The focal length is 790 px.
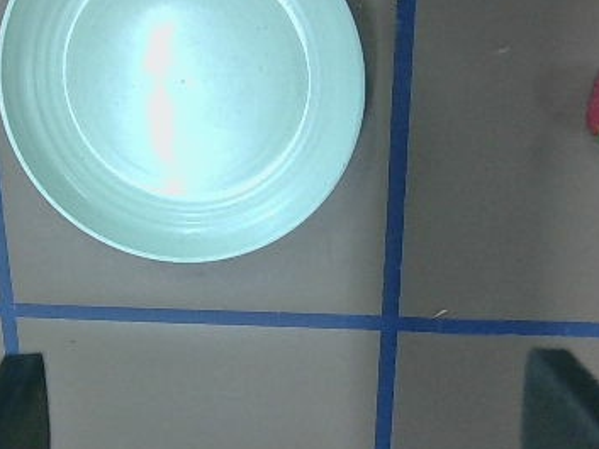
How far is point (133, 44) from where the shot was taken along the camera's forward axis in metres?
0.421

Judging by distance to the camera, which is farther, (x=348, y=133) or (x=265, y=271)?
(x=265, y=271)

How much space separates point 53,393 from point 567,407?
443mm

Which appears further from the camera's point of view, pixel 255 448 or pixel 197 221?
pixel 255 448

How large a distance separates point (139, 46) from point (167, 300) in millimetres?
158

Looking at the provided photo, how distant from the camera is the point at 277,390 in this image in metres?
0.508

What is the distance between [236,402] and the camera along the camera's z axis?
512mm

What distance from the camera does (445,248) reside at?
0.467 metres

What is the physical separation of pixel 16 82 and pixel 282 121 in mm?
147

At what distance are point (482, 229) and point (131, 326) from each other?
0.219m

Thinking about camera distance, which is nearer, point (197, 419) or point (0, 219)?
point (0, 219)

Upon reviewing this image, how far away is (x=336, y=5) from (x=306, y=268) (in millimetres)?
157

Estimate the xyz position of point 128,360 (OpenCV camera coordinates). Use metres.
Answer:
(-0.109, 0.086, 0.504)

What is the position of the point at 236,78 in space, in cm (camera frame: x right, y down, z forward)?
(-3.4, -8.0, 42.8)

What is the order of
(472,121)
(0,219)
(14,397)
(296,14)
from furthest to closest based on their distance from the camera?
(0,219) > (472,121) > (296,14) > (14,397)

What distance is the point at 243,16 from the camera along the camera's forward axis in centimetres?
41.4

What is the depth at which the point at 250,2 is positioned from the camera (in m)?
0.410

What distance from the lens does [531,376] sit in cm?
14.6

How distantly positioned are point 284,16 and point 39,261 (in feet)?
0.699

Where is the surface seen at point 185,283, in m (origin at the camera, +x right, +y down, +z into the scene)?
(-0.069, 0.036, 0.482)

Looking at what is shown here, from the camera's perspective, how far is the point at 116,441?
52.7 cm

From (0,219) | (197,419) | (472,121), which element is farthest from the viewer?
(197,419)

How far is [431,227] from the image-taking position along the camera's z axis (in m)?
0.463
